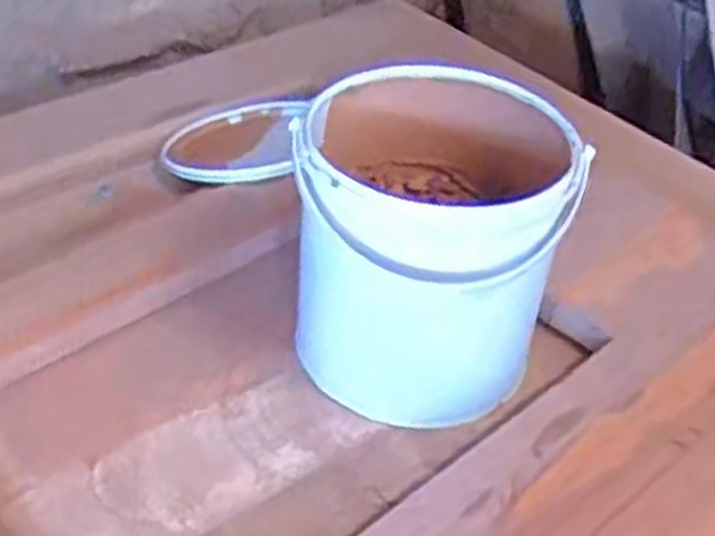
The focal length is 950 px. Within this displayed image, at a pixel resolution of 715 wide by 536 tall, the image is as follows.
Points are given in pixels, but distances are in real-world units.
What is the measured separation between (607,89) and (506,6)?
0.206m

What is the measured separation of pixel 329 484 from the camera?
627 millimetres

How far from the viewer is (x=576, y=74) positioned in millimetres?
1502

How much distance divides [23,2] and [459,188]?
0.674m

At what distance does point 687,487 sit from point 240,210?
412 millimetres

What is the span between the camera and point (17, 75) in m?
1.153

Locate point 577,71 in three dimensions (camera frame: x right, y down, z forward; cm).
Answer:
(34.3, -30.7, 149.9)

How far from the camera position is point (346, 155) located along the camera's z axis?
73.4cm

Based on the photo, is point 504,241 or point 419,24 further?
point 419,24

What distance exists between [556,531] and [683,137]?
79.9cm

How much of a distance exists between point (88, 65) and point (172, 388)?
687 mm

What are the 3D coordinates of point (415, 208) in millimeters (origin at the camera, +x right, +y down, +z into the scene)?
(33, -35, 553)

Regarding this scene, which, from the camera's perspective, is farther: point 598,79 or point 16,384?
point 598,79

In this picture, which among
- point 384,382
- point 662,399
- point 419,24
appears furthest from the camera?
point 419,24

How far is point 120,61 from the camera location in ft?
4.080

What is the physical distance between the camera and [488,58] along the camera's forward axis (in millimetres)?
1138

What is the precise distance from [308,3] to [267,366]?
0.934 metres

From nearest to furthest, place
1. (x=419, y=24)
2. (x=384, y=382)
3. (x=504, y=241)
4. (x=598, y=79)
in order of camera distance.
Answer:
(x=504, y=241) → (x=384, y=382) → (x=419, y=24) → (x=598, y=79)

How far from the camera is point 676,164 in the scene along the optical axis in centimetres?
94.3

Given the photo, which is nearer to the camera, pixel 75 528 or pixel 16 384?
pixel 75 528

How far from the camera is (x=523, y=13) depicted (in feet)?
4.935

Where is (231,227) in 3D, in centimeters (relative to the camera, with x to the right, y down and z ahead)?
(-10.6, -3.4, 79.8)

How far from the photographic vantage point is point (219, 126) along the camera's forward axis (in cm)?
94.5
